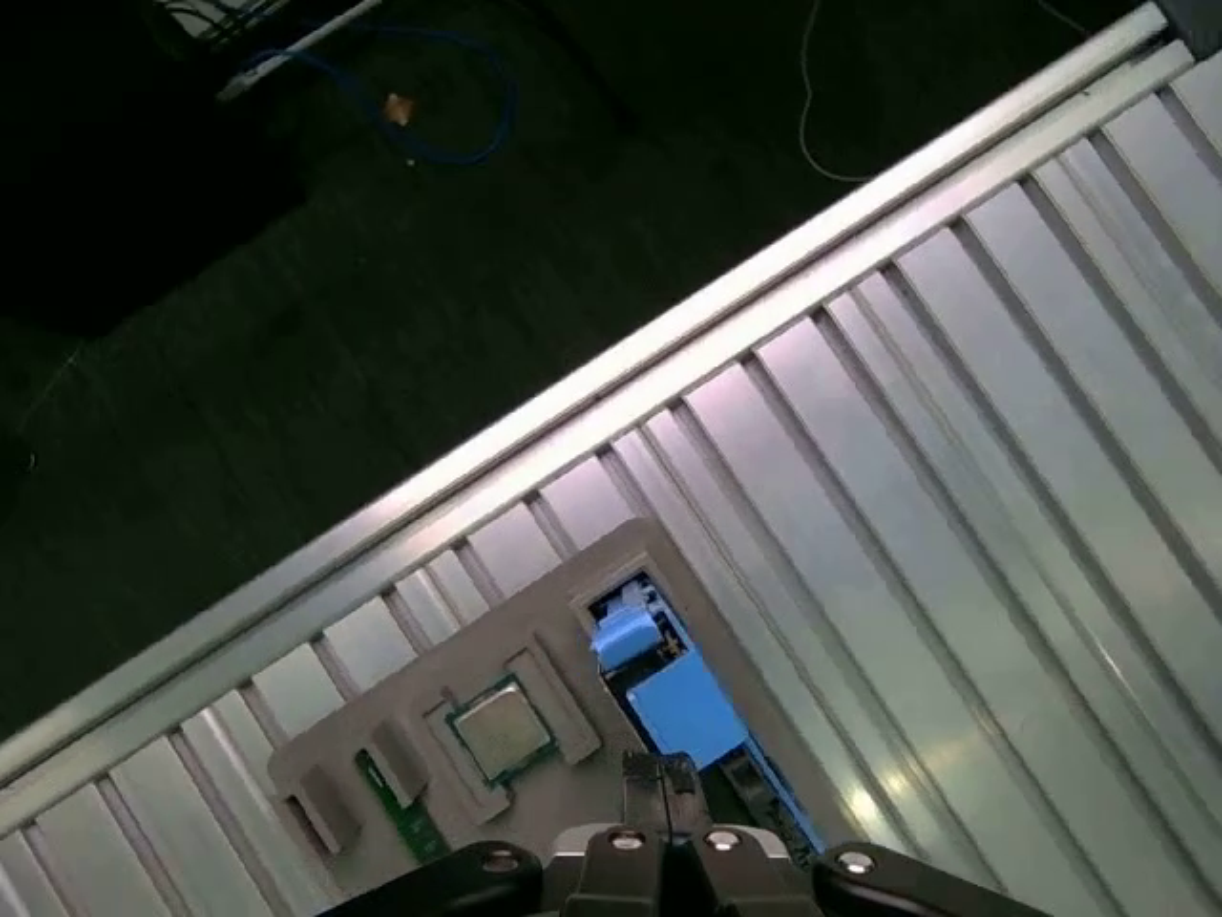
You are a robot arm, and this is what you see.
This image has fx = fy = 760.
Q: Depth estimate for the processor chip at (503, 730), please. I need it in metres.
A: Approx. 0.323 m.
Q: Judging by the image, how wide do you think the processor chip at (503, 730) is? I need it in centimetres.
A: Approx. 3.4 cm.
